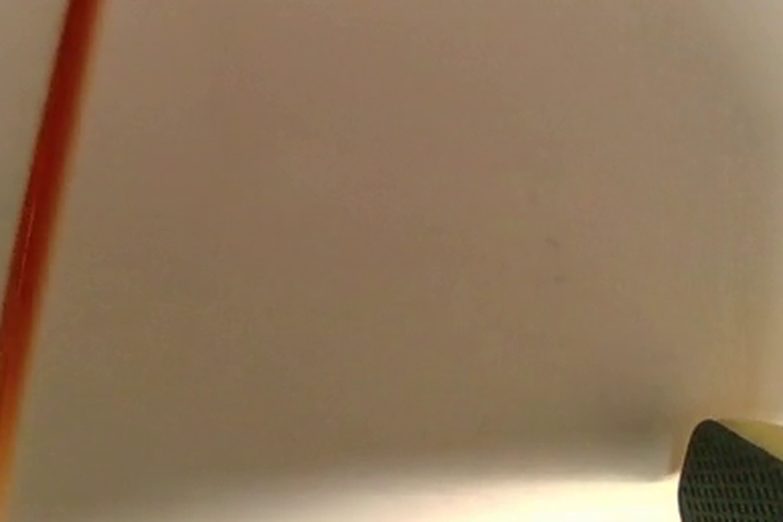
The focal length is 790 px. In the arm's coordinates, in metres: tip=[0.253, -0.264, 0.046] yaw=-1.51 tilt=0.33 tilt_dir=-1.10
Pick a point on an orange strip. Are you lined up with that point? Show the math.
Orange strip: at (39, 223)
Spot straight below the gripper: (280, 428)
Offset right in the image ~ -0.026 m
Offset up in the image ~ 0.028 m
Image right, in the arm's axes = (cos(yaw), sin(yaw)) = (cos(-1.51), sin(-1.51)) = (0.061, -0.998)
Image up, in the arm's axes = (-sin(yaw), cos(yaw)) = (0.998, 0.061)
Move = offset right * image right + offset up * image up = -0.026 * (0.061, -0.998) + 0.028 * (0.998, 0.061) = (0.026, 0.028) m
Target = tip + move = (0.253, -0.264) + (0.026, 0.028) = (0.279, -0.236) m
Length of the move = sqrt(0.026**2 + 0.028**2) = 0.038 m
Lined up (within 0.02 m)? 0.038 >= 0.02, so no
